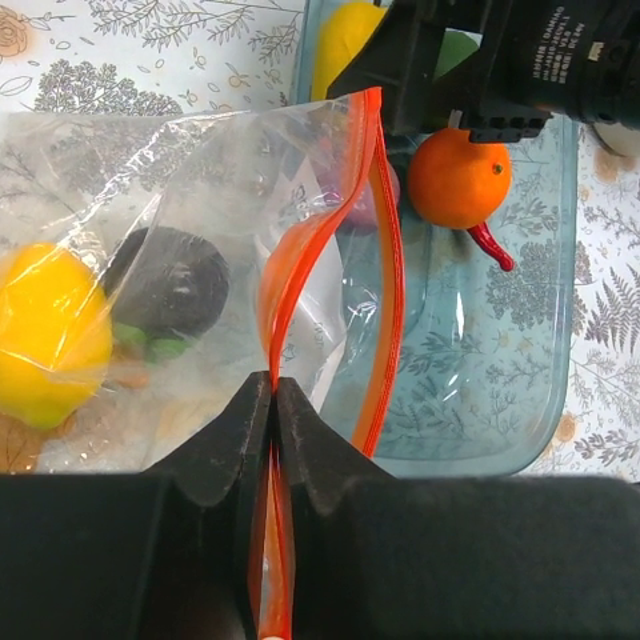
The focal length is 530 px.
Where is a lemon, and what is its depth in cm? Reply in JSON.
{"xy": [38, 336], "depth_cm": 23.4}
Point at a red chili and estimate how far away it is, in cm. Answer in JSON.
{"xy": [482, 236], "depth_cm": 43.4}
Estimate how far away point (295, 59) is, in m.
0.39
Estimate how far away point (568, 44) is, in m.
0.23
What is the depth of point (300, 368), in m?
0.24
